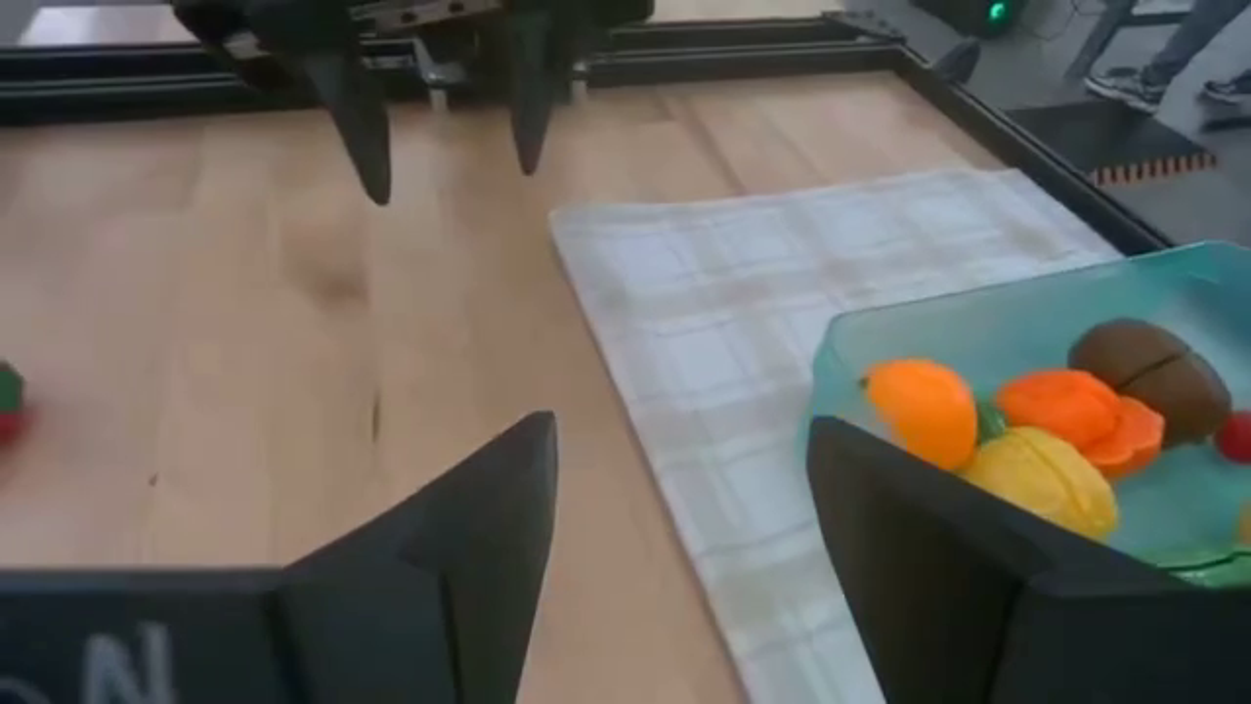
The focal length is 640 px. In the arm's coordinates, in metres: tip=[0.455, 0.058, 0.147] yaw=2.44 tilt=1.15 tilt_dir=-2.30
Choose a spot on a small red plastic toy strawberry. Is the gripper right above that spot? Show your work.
Small red plastic toy strawberry: pixel (1236, 431)
Where the gripper would land: below the image
Gap right in the image ≈ 0.293 m
Gap up in the image ≈ 0.121 m
Image right, in the arm's axes = (cos(yaw), sin(yaw)) = (cos(2.44), sin(2.44)) = (-0.764, 0.645)
Image up, in the arm's axes = (-sin(yaw), cos(yaw)) = (-0.645, -0.764)
Move = gap right × image right + gap up × image up = 0.293 × (-0.764, 0.645) + 0.121 × (-0.645, -0.764) = (-0.302, 0.097) m
New position = tip + move = (0.455, 0.058) + (-0.302, 0.097) = (0.153, 0.155) m
Distance to move = √((-0.302)² + 0.097²) = 0.317 m
Lined up (within 0.02 m)? 0.317 ≥ 0.02, so no
